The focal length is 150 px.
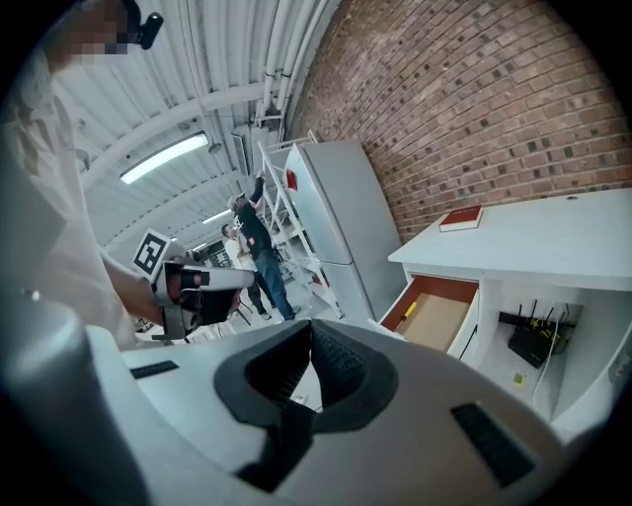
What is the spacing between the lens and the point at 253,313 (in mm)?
2702

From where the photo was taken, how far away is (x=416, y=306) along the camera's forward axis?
580 mm

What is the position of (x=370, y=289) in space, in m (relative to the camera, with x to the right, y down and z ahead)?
(0.403, 0.278, 1.009)

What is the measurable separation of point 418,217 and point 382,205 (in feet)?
0.93

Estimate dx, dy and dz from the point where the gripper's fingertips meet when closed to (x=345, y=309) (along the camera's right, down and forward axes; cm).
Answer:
(31.1, 53.3, 128.8)

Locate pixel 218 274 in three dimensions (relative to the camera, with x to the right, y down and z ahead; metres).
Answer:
(-0.127, 0.032, 0.179)

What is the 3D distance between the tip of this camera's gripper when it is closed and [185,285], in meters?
0.18

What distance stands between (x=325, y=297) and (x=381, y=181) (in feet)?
4.57

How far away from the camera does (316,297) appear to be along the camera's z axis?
220.4 cm

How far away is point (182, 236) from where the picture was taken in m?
3.65

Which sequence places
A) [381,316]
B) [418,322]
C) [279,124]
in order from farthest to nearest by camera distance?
[279,124]
[381,316]
[418,322]

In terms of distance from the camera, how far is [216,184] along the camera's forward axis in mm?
2899

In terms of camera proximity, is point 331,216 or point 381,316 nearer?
point 331,216

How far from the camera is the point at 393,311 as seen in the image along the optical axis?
22.21 inches

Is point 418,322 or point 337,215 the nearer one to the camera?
point 418,322

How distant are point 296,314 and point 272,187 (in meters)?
1.95

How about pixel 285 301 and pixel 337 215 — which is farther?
pixel 285 301

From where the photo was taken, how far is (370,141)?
99.2 centimetres

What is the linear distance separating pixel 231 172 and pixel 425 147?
3.61 metres

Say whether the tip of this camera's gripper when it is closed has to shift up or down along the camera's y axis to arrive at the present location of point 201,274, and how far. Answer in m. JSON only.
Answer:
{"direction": "up", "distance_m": 0.021}

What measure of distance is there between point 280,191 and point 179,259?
51.47 inches

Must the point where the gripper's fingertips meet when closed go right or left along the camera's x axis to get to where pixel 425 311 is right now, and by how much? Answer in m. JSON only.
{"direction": "right", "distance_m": 0.481}

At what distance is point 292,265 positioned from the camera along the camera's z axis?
8.888 feet

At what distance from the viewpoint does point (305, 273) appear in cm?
243.5

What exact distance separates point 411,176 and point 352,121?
2.293 ft

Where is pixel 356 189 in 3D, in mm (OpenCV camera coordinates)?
(300, -426, 985)

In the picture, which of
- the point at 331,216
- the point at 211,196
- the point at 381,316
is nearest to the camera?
the point at 331,216
